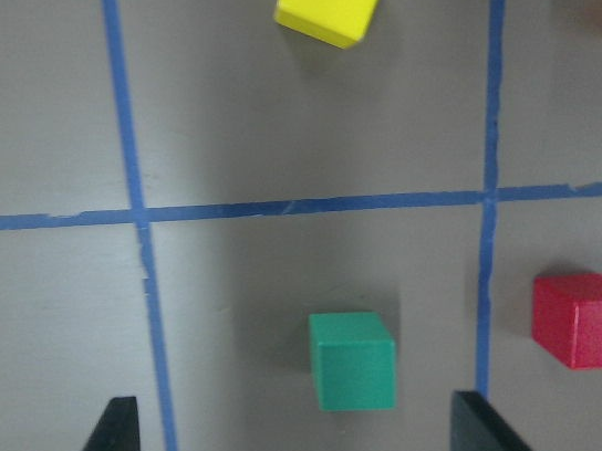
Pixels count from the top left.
**How far left or right should I steer the arm to line up with the red block?**
Close to 21.1 cm right.

**How far does the camera sit from the red block?**
Estimated at 36.6 cm.

